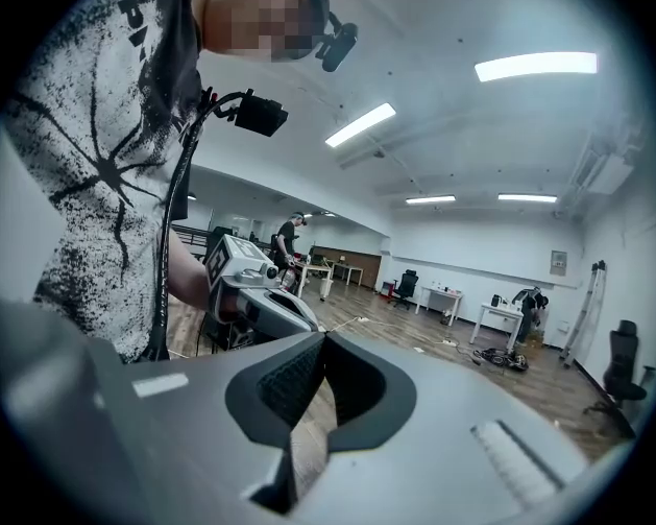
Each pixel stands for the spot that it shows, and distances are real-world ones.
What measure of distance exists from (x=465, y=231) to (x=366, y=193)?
332.4cm

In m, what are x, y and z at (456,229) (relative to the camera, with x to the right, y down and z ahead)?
(3.980, -1.006, 4.039)

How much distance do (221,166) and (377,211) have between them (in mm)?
4711

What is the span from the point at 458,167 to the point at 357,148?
2.21 meters

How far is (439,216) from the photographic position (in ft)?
14.63

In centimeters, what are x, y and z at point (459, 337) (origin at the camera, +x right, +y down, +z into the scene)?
(290.8, 169.0, 272.7)

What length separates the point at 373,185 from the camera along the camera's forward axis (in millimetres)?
4097

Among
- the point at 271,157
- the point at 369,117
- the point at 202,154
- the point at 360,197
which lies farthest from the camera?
the point at 360,197

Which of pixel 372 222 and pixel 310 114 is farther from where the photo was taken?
pixel 372 222

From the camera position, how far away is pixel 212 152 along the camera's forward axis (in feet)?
7.24

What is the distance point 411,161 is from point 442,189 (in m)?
1.36

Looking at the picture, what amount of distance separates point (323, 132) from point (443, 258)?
4762 mm

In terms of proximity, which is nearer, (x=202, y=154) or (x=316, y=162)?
(x=202, y=154)

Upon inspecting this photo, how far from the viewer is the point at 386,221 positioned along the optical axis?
5.61 meters

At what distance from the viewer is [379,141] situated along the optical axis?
251.4cm

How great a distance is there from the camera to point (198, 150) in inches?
80.39

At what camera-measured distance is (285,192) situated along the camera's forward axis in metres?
3.29

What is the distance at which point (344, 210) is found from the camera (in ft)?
14.45

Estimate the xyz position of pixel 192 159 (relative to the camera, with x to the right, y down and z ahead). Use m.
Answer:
(-2.496, -1.878, 2.014)

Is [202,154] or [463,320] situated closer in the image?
[202,154]

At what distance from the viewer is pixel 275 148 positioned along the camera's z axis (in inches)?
114.05

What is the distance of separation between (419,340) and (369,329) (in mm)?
1004

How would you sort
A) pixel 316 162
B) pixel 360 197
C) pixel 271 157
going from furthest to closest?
pixel 360 197
pixel 316 162
pixel 271 157
